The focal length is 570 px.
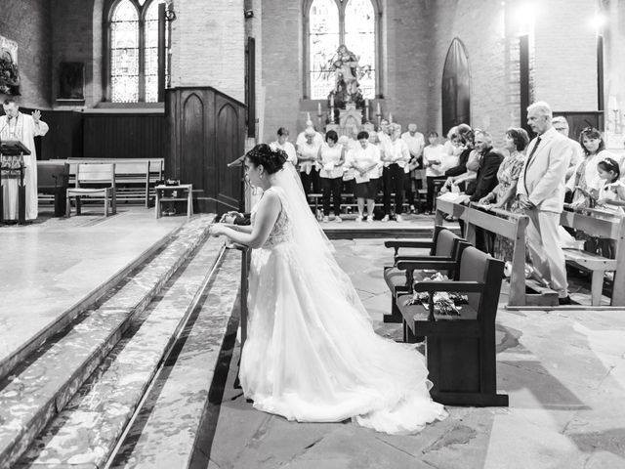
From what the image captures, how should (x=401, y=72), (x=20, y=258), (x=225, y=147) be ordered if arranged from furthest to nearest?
(x=401, y=72) > (x=225, y=147) > (x=20, y=258)

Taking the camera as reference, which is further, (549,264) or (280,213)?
(549,264)

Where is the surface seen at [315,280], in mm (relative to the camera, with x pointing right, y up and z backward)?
(18, -251, -3094)

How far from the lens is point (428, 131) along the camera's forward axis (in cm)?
1532

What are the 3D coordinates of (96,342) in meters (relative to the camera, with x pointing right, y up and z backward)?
(-1.09, -0.54, -2.88)

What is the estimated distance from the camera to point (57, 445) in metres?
2.09

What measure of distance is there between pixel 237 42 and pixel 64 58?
24.9ft

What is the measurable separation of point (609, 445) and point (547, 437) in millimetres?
246

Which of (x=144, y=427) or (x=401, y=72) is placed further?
(x=401, y=72)

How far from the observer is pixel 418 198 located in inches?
449

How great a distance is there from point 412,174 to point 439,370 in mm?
9226

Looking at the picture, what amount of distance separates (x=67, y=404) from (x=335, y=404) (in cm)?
118

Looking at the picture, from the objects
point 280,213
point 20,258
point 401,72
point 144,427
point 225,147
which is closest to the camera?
point 144,427

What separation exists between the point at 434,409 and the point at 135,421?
4.48 feet

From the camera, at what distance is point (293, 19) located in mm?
15461

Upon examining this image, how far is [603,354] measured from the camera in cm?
362

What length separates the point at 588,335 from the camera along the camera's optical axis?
403 centimetres

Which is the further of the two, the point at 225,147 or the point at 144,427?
the point at 225,147

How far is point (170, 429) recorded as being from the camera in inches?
93.9

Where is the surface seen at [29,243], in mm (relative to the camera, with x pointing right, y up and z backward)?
(-2835, -93, -5742)

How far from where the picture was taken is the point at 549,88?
10539 mm

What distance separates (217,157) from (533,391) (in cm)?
656

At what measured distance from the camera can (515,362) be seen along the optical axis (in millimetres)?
3488
